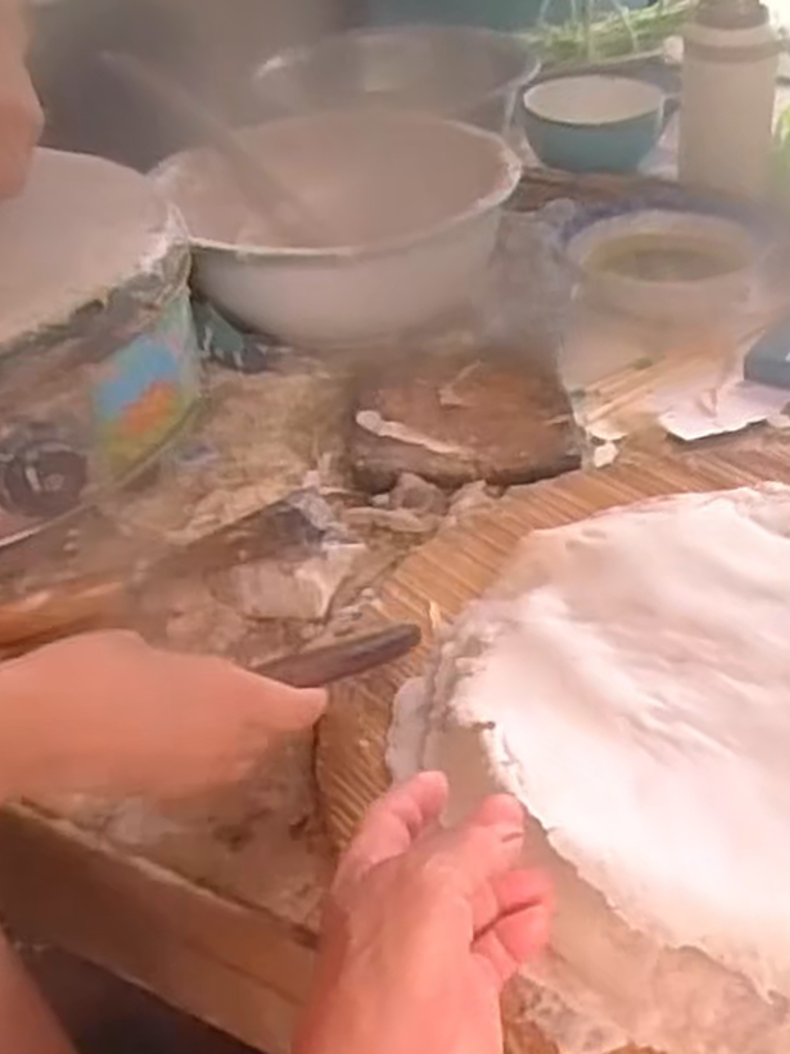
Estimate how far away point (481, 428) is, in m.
0.758
